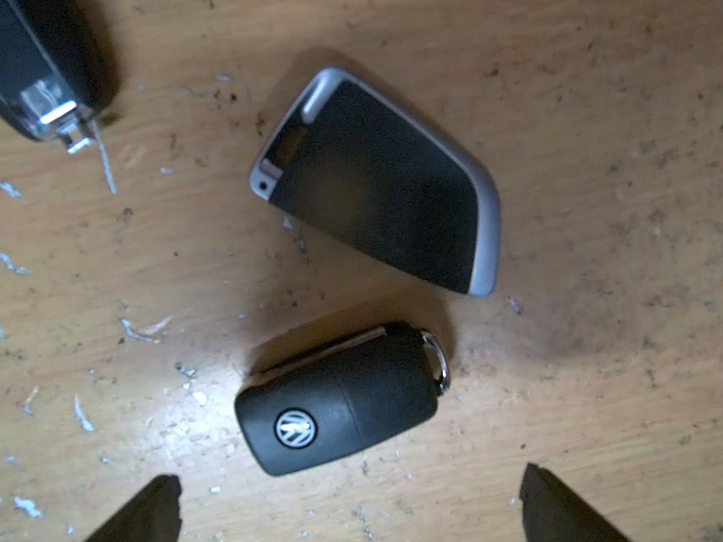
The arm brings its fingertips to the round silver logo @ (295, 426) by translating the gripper 1.6 cm to the left, 0.1 cm up and 2.0 cm forward.
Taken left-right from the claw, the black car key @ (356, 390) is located 0.3 cm to the right.
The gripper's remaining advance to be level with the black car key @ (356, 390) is 2.3 cm.
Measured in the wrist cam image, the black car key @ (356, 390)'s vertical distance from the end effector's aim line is 1.2 cm up.
